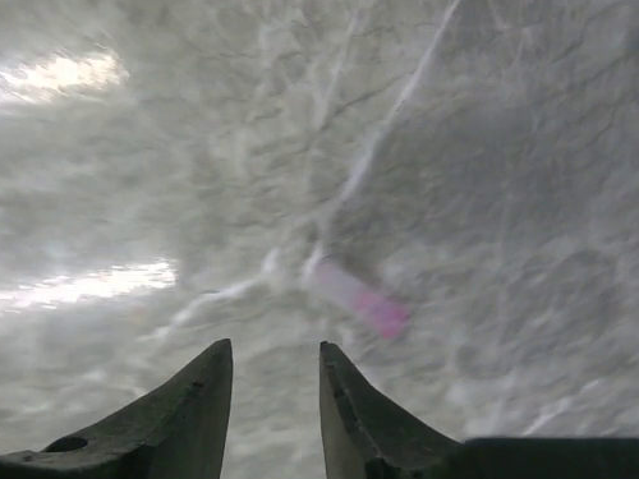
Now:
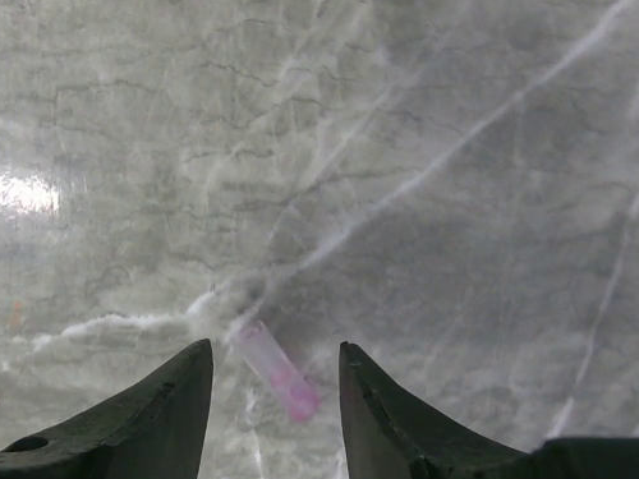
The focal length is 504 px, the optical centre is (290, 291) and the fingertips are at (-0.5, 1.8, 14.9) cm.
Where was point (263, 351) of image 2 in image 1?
[340, 286]
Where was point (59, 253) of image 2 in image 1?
[150, 255]
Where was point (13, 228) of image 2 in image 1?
[111, 247]
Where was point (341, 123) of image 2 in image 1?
[327, 60]
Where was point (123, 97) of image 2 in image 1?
[152, 113]
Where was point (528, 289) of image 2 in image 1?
[569, 142]
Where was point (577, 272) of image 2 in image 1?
[614, 107]
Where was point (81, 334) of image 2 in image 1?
[188, 318]
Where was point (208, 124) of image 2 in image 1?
[221, 107]
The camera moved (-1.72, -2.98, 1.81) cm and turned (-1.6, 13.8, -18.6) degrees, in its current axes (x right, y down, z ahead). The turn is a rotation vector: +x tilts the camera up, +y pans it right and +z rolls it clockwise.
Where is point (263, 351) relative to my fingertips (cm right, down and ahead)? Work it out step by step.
Same point in image 1: (340, 286)
Lens distortion: small
Without the rotation = (340, 286) rotated by (1.6, -13.8, 18.6) degrees = (221, 269)
Shift in y = 269 - 351 = -82 px
Pixels from centre = 269 - 291 = -22 px
Depth = (focal length · move down - pixels from centre · move ahead) / shift = (504 · (-2.98) - (-22) · 1.81) / (-82) = (-1501.92 - (-39.82)) / (-82) = -1462.1 / (-82) = 17.8 cm
Right of the camera = (x - centre x) · depth / focal length = (263 - 290) · 17.8 / 504 = -1.0 cm
Down from the camera = (y - centre y) · depth / focal length = (351 - 291) · 17.8 / 504 = 2.1 cm
Offset = (right, down, depth) - fingertips = (-1.0, 2.1, 17.8) - (-0.5, 1.8, 14.9) = (-0.5, 0.3, 2.9) cm
Would the fingertips close on that exact spot? no
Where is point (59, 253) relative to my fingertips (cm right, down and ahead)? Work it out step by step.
Same point in image 1: (150, 255)
Lens distortion: small
Without the rotation = (150, 255) rotated by (1.6, -13.8, 18.6) degrees = (33, 168)
Shift in y = 168 - 253 = -85 px
Pixels from centre = 168 - 291 = -123 px
Depth = (focal length · move down - pixels from centre · move ahead) / shift = (504 · (-2.98) - (-123) · 1.81) / (-85) = (-1501.92 - (-222.63)) / (-85) = -1279.29 / (-85) = 15.1 cm
Right of the camera = (x - centre x) · depth / focal length = (59 - 290) · 15.1 / 504 = -6.9 cm
Down from the camera = (y - centre y) · depth / focal length = (253 - 291) · 15.1 / 504 = -1.1 cm
Offset = (right, down, depth) - fingertips = (-6.9, -1.1, 15.1) - (-0.5, 1.8, 14.9) = (-6.4, -2.9, 0.2) cm
Would the fingertips close on that exact spot? no
